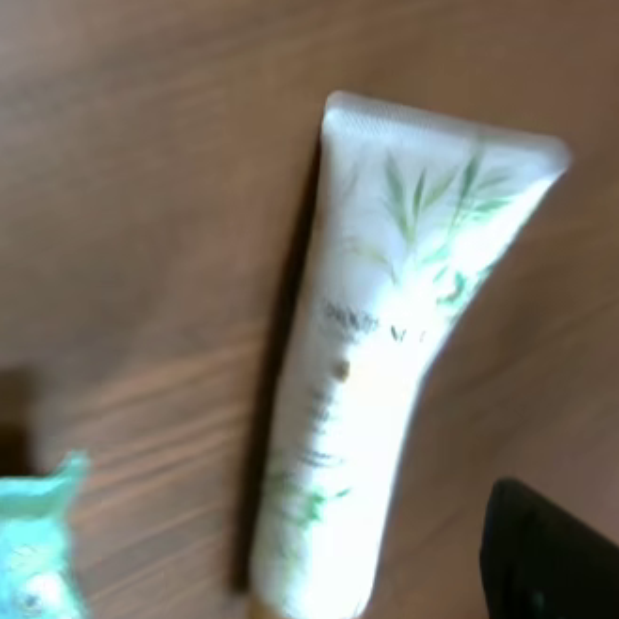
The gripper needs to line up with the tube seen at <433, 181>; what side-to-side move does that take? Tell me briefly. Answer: 6.6cm to the right, more or less.
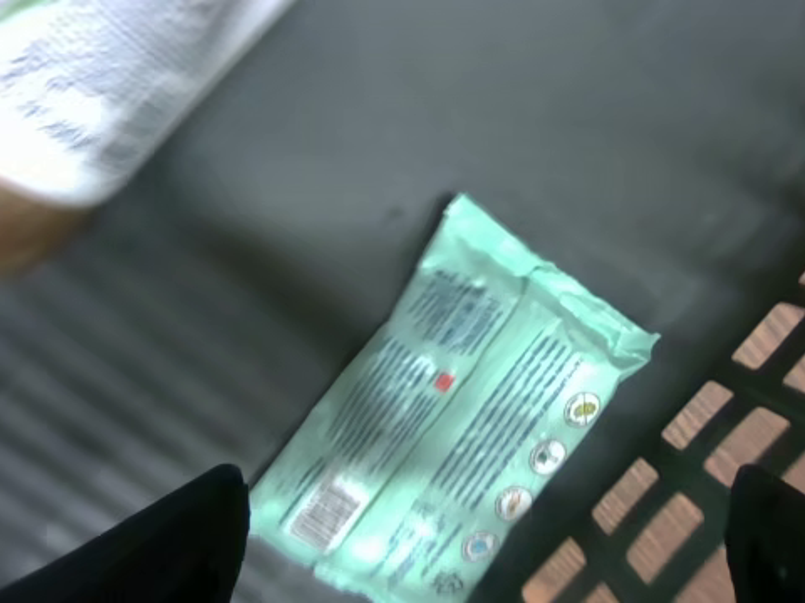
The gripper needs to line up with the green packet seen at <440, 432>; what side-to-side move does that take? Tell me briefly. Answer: 1.2cm to the left, more or less.
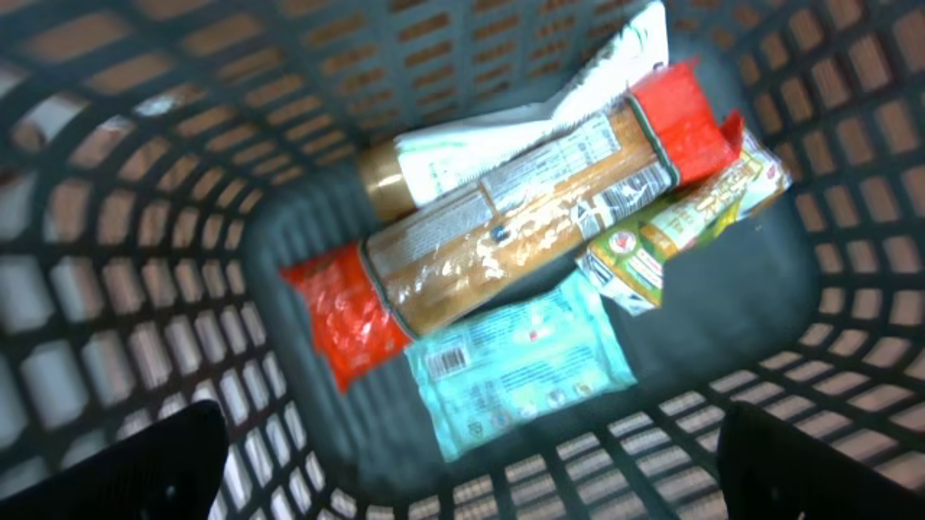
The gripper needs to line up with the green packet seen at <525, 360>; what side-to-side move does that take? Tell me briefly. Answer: 4.1cm to the right, more or less.
